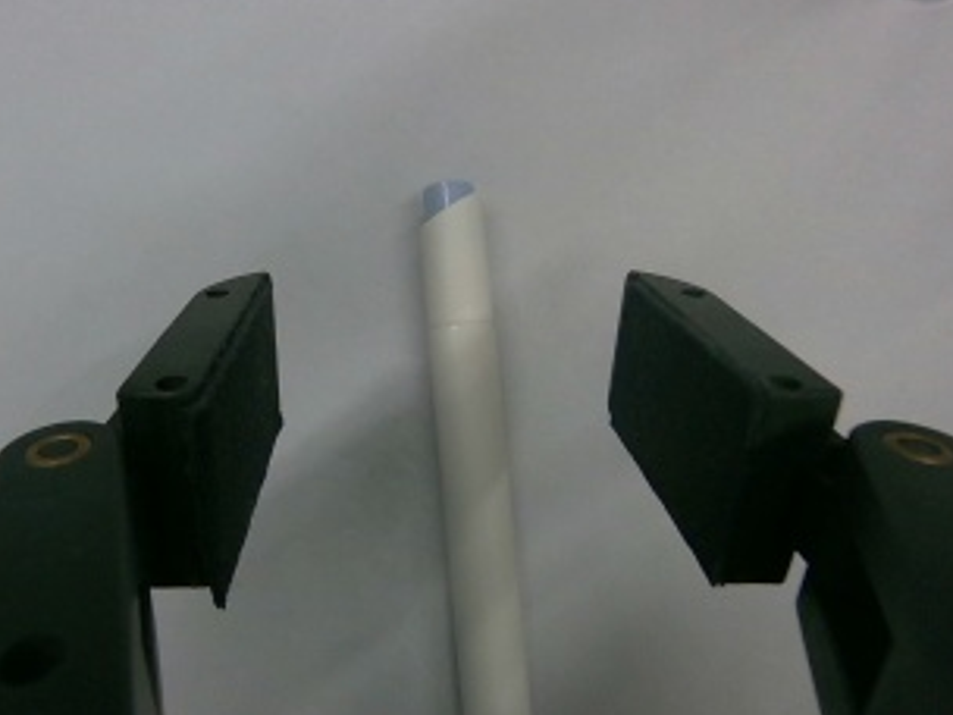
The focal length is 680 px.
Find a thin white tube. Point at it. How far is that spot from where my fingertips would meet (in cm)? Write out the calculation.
Where the fingertips would meet: pixel (462, 366), depth ≈ 11.2 cm
Thin white tube: pixel (459, 305), depth ≈ 13.1 cm
Ahead = object depth - fingertip depth = 13.1 - 11.2 = 1.9 cm
Right of the fingertips ≈ 0.1 cm
Down from the fingertips ≈ -1.1 cm
Straight-line distance = sqrt(ahead^2 + right^2 + down^2) = sqrt(1.9^2 + 0.1^2 + (-1.1)^2) = 2.2 cm
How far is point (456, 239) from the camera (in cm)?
13.2
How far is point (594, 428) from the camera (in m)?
0.14
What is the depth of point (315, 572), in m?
0.14
